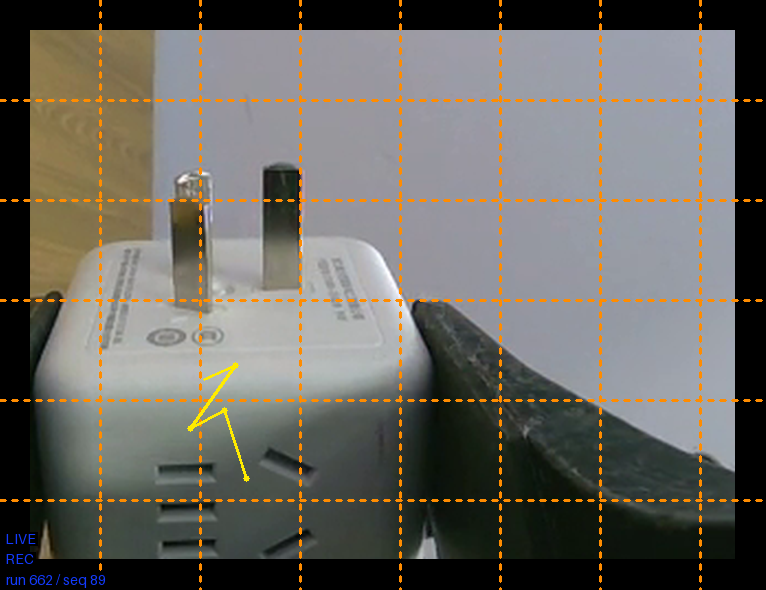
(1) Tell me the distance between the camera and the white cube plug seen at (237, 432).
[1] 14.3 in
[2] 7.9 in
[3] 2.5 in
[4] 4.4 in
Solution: 4
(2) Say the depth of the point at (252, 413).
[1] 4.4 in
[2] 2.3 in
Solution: 1
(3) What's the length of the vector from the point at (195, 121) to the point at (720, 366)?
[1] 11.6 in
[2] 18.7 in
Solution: 2
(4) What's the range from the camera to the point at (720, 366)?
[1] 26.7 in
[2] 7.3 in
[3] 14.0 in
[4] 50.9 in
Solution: 1
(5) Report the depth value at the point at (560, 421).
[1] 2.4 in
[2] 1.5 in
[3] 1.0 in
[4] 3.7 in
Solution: 4
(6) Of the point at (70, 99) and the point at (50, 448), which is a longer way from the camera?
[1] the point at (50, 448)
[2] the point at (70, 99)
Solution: 2
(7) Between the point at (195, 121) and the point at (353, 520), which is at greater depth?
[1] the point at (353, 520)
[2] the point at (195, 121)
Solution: 2
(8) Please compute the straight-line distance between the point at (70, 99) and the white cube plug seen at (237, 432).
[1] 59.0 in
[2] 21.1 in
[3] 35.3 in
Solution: 2
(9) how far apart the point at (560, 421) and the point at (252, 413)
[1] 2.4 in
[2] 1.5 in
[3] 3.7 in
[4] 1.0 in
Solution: 2
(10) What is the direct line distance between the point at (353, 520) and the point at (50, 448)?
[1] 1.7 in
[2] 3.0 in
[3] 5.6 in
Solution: 1
